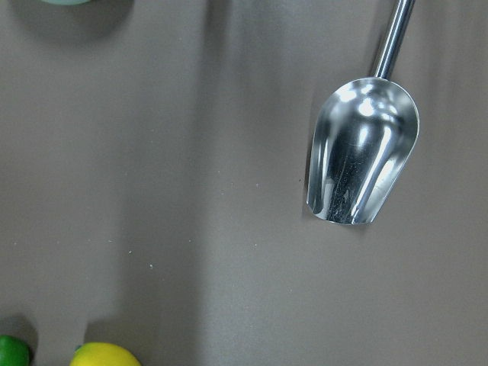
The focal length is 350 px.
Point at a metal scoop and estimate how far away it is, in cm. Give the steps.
Pixel: (364, 160)
Opposite edges: (334, 92), (417, 135)
Apparent size = sqrt((417 - 334)**2 + (135 - 92)**2) = 93 px
Actual size ~ 8.9 cm
Distance from the camera = focal length * actual size / apparent size = 350 * 8.9 / 93 = 33.5 cm
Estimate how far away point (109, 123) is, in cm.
37.4
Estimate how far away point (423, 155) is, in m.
0.37
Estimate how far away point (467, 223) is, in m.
0.37
